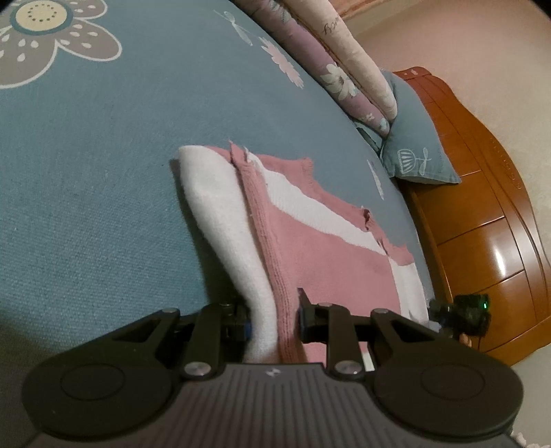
Is the rolled floral quilt at pixel (342, 73) more distant from the camera than 100 centimeters? Answer yes or no.
No
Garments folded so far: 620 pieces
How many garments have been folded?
So far, 620 pieces have been folded.
Let me know whether the wooden headboard at pixel (488, 220) is farther from the camera than 50 centimeters. Answer yes or no.
Yes
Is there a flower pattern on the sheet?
Yes, there is.
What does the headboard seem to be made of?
It seems to be made of polished brown wood.
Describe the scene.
A striped pink, red and white cloth lies on a bed with a blue-grey floral sheet. Rolled bedding and a blue pillow are near a brown wooden headboard. Black gripper parts show along the bottom edge.
